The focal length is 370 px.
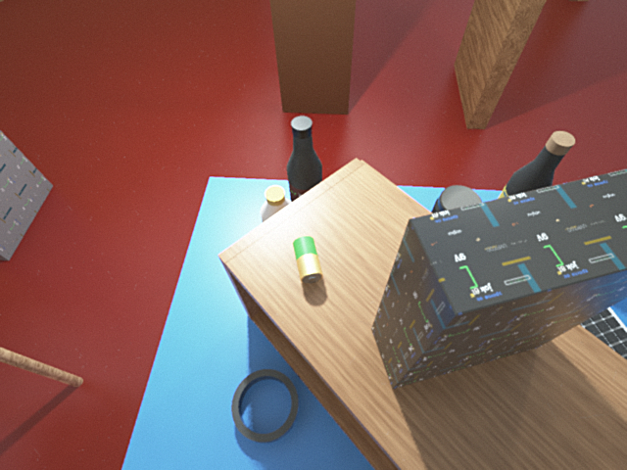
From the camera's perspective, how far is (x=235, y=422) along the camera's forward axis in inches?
20.30

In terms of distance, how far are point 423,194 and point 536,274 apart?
22.58 inches

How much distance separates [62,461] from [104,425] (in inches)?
5.11

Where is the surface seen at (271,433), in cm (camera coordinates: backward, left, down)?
(-50.7, 5.7, 27.2)

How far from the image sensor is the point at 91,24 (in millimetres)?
2293

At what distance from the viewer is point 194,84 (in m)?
1.950

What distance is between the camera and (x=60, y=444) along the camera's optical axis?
106.7 centimetres

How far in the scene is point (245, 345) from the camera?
1.959 ft

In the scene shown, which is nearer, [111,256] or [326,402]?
[326,402]

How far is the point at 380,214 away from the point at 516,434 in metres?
0.269

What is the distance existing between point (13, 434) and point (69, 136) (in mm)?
1282

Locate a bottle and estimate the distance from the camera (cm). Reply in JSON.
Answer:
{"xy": [303, 160], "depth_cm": 57.7}

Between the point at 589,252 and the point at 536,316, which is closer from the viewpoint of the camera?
the point at 589,252

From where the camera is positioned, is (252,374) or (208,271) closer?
(252,374)

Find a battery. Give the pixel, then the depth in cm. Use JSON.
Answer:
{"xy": [307, 259], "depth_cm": 41.4}

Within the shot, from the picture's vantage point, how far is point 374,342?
0.389m

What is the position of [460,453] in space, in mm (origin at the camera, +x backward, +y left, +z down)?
(-334, -133, 198)

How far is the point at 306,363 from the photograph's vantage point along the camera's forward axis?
56.4 cm

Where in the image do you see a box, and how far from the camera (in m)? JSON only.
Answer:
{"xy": [502, 276], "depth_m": 0.199}

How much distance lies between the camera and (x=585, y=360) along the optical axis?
1.228 feet
